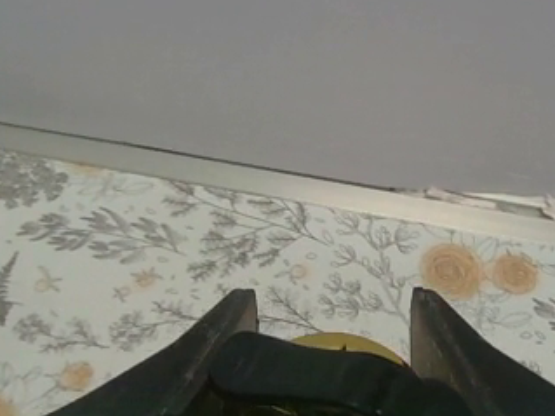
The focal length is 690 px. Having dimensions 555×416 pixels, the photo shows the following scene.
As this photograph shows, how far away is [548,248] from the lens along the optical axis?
42.8cm

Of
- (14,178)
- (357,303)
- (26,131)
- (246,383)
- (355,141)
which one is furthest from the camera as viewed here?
(26,131)

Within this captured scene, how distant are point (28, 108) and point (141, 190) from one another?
107mm

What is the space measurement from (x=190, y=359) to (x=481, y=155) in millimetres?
362

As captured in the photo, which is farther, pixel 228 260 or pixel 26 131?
pixel 26 131

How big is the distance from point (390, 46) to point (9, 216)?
0.893 feet

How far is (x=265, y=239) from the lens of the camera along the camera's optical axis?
0.444 metres

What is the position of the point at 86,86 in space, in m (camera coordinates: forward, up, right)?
(0.461, 0.080, -0.124)

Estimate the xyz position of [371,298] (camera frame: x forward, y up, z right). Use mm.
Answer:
(419, -56, 58)

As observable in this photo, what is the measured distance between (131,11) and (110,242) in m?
0.147

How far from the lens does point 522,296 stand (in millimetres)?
413

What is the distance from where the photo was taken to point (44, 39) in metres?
0.428

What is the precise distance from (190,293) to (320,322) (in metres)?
0.083

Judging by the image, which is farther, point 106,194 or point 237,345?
point 106,194

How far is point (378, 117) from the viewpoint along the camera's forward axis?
41.9 centimetres

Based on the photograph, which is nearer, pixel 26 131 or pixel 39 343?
pixel 39 343

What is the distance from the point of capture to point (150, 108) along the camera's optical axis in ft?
1.527

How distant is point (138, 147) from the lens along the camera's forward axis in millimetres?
501

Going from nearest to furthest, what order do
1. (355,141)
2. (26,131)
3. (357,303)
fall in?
(357,303) < (355,141) < (26,131)

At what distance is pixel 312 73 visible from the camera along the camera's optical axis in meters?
0.399

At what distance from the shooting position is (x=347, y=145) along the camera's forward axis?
45.1 cm

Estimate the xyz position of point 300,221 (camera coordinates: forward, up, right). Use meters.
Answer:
(0.449, -0.009, 0.015)
